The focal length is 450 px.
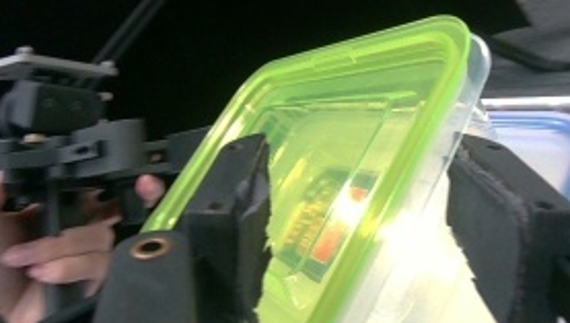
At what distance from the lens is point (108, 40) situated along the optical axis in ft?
3.552

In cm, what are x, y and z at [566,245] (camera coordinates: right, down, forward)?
(4.5, 1.4, 6.8)

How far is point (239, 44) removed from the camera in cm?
123.4

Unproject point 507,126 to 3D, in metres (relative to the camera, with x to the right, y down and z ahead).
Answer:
(0.084, -0.013, 0.162)

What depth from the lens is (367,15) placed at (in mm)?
1402

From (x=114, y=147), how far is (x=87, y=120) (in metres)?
0.120

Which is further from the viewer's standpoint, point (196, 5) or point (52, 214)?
point (196, 5)

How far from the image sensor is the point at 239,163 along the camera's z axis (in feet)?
0.314

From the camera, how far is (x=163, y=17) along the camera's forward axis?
1130 millimetres

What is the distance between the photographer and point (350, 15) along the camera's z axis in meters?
1.378

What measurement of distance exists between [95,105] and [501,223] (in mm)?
307

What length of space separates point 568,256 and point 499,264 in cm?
1.2

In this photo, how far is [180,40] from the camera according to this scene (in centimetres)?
115.8

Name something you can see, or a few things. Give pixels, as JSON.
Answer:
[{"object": "green-lidded container", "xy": [350, 184]}]

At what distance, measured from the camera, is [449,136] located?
92mm

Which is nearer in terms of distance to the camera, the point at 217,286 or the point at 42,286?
the point at 217,286

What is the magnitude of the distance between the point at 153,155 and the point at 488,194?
0.243 metres

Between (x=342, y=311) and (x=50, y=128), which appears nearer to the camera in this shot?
(x=342, y=311)
